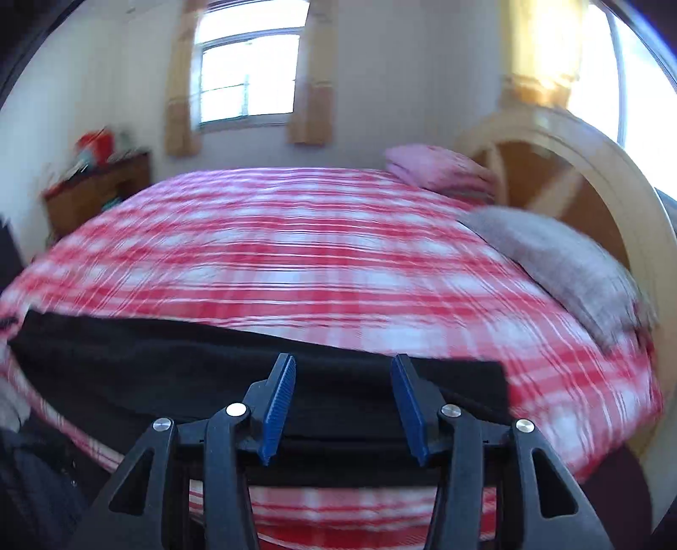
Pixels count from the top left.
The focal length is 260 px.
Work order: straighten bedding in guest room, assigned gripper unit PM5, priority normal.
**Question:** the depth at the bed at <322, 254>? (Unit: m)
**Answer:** Approximately 0.519m

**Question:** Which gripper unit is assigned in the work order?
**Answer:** PM5

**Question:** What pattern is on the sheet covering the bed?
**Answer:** Red and white plaid

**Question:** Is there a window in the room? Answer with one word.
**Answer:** Yes

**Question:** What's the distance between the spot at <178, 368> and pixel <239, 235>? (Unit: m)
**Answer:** Approximately 0.395m

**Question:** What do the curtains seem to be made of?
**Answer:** Fabric

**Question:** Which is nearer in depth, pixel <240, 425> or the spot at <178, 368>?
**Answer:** Pixel <240, 425>

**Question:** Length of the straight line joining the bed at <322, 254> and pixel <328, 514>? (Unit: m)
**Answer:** Approximately 0.451m

